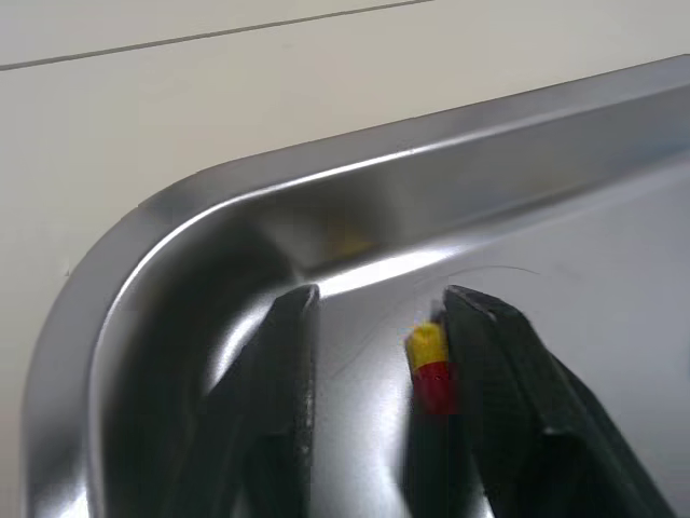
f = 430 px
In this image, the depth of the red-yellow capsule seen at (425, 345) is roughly 9.9 cm.
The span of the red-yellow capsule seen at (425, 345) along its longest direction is 2.0 cm.
